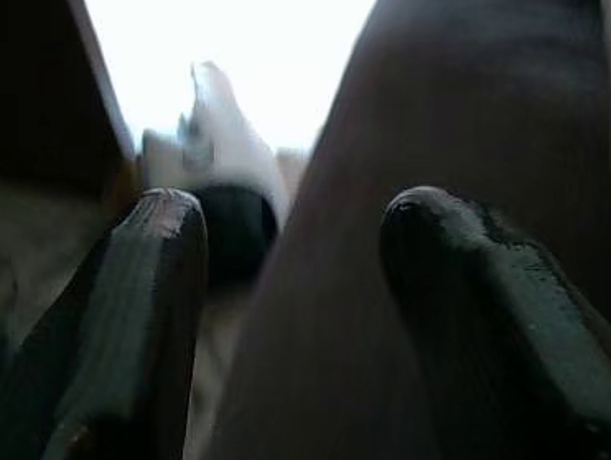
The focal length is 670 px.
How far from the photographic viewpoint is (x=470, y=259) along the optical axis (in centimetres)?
7.7

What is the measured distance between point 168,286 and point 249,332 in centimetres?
23.4

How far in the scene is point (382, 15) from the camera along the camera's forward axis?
1.722 feet

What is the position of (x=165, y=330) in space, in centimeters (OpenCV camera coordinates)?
(-1.4, 1.0, 6.8)

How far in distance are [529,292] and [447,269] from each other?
0.014 meters

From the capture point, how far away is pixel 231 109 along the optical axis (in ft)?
3.209

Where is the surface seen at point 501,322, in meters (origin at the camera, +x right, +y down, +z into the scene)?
(0.019, 0.009, 0.069)

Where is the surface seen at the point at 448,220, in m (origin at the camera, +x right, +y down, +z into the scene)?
(0.018, -0.001, 0.087)

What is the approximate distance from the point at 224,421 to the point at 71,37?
0.774 m

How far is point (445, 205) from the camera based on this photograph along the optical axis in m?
0.093

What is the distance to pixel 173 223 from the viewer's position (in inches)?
3.23

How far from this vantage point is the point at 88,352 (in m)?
0.062

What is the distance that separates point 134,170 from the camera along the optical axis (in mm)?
982

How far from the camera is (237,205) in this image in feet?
3.085

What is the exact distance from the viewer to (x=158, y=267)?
0.073m

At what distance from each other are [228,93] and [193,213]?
94.4cm
